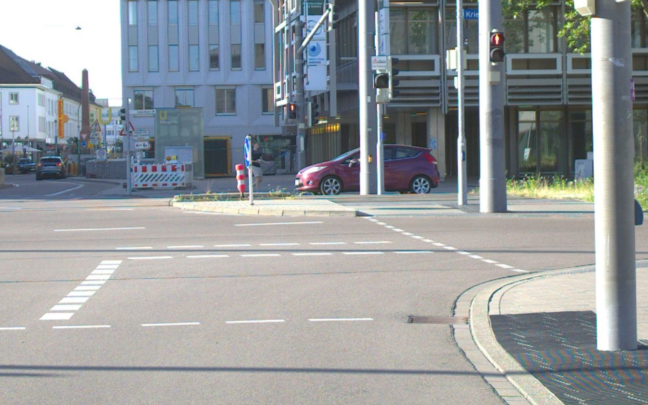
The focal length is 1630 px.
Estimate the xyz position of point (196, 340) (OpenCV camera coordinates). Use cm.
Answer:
(-96, 103, 1228)

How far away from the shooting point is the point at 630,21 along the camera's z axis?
67.8 metres

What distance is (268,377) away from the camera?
33.9ft

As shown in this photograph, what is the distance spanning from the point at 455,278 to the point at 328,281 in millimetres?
1411

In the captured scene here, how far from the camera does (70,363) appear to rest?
1099 centimetres

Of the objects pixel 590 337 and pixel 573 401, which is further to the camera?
pixel 590 337

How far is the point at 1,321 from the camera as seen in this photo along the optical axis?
44.3ft

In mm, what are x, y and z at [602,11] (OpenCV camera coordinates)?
(11493, -7832, 67563)

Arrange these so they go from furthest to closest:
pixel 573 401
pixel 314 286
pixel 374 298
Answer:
1. pixel 314 286
2. pixel 374 298
3. pixel 573 401

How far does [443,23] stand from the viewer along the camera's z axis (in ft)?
220

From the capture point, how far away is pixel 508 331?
13.0m

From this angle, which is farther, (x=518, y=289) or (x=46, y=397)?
(x=518, y=289)

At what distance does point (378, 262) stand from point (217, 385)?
972cm

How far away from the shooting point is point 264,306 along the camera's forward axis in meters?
14.7

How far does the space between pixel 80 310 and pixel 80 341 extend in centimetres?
224

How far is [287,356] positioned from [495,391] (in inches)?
76.4

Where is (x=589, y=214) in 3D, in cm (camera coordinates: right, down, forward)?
(465, 21, 2870)

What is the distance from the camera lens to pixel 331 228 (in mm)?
25817

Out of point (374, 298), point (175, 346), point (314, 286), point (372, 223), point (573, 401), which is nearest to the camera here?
point (573, 401)

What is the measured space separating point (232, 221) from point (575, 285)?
38.9 ft

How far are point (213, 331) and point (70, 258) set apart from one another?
785 cm

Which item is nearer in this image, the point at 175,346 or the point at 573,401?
the point at 573,401

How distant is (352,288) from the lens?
16.3m
